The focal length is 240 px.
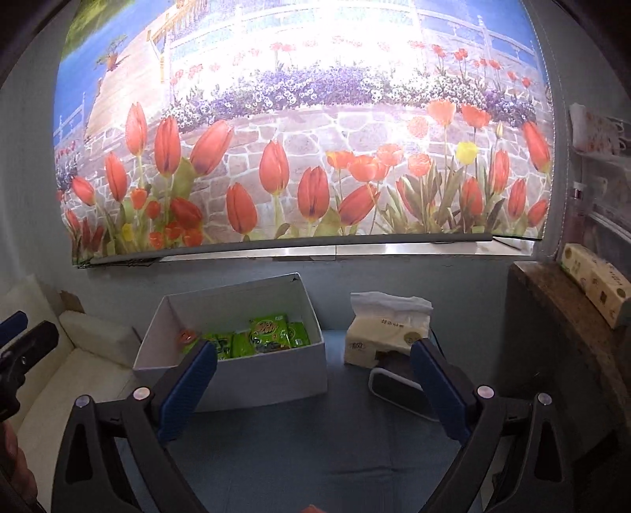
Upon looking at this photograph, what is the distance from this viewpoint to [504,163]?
0.348 metres

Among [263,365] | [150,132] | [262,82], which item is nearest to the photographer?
[263,365]

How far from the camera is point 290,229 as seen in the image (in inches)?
18.08

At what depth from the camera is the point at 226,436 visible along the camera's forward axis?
0.290m

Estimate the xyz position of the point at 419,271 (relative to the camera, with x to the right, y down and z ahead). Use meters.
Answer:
(0.245, -0.003, 0.512)

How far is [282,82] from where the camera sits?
33.1cm

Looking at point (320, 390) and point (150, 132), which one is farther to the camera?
point (150, 132)

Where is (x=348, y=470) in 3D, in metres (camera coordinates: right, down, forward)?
(0.049, 0.260, 0.239)

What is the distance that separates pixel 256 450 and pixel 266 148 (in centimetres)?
49.3

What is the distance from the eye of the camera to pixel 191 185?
43.4 cm

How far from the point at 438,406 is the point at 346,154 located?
40.7 cm

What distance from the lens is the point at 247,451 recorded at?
0.269m

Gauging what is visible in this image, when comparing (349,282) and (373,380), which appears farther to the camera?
(349,282)

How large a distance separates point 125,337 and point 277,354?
75.6 centimetres

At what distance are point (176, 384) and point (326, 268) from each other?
0.473 metres

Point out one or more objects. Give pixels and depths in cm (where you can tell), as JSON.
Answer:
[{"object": "tissue pack", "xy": [384, 327], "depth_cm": 37.1}, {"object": "white box", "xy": [260, 379], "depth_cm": 31.3}, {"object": "dark wooden stand", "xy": [564, 347]}, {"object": "paper box", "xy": [595, 284]}]

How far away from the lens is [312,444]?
0.920 feet

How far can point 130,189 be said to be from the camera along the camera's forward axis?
444 millimetres
